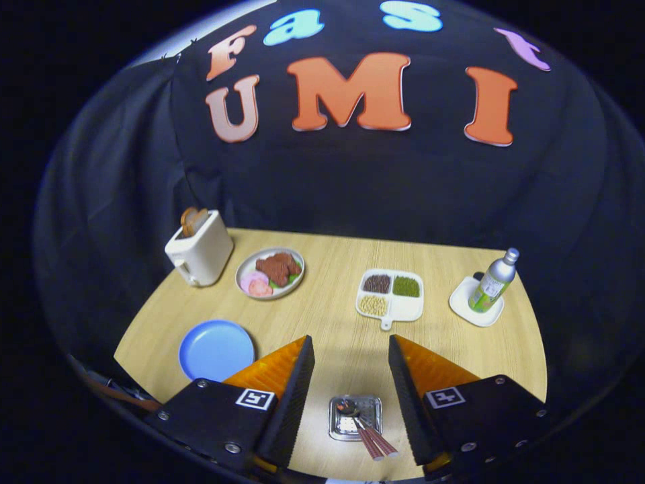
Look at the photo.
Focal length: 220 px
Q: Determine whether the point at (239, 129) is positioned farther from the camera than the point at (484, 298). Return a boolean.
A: true
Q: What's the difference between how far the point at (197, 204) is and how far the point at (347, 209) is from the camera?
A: 26.8 centimetres
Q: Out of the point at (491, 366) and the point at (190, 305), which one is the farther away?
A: the point at (190, 305)
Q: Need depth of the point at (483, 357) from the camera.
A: 28.9 centimetres
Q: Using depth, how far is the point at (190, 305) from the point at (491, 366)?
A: 76.3 centimetres
